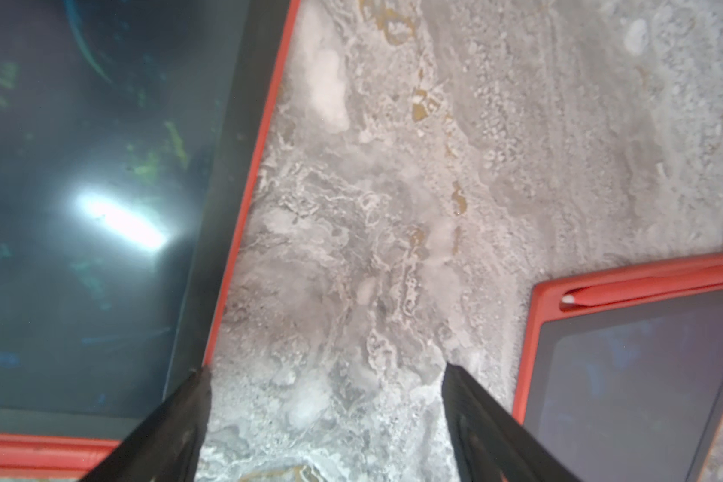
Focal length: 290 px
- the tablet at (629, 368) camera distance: 14.1 cm
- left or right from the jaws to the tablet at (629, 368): right
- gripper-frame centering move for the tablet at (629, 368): right 14.8 cm, down 3.6 cm
